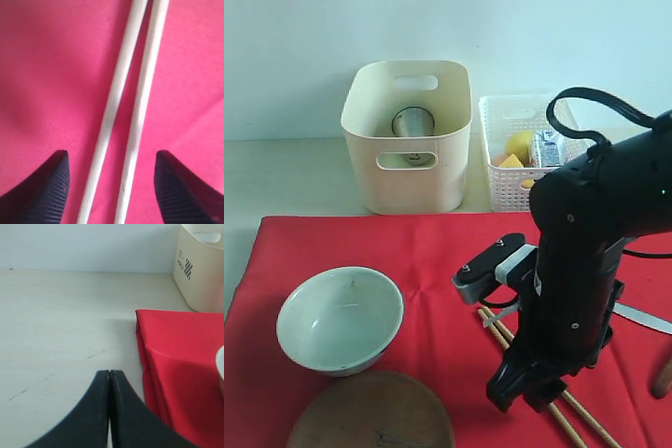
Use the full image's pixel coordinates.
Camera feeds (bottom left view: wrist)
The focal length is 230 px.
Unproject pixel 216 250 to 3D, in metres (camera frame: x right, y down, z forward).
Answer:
(0.179, -0.147, 0.395)

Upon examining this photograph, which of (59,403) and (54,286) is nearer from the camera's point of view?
(59,403)

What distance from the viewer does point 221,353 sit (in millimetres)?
291

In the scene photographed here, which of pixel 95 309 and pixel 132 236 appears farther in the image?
pixel 132 236

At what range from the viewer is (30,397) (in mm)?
302

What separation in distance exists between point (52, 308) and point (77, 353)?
15.1 centimetres

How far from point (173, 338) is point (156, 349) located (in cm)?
4.4

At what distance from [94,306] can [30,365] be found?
195 mm

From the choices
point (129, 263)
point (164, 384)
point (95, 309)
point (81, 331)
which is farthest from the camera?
point (129, 263)

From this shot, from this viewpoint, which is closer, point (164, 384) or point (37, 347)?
point (164, 384)

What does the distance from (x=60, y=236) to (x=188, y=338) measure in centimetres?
41.3

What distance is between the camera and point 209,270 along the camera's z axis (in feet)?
1.383

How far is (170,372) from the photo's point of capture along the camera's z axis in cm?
30.9

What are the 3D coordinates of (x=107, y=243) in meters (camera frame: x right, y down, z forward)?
(-0.013, -0.240, 0.585)

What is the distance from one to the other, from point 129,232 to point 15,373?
1.426 feet

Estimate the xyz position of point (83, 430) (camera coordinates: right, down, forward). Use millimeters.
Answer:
(-8, 27, 67)

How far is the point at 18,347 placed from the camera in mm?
377

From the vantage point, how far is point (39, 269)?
628 mm

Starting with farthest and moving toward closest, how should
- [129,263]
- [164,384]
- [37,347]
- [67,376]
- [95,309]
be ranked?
[129,263], [95,309], [37,347], [67,376], [164,384]

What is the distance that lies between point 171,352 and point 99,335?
0.133m

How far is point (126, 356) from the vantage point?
0.369m

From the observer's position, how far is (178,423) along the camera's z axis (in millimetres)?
249

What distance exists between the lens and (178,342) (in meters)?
0.358
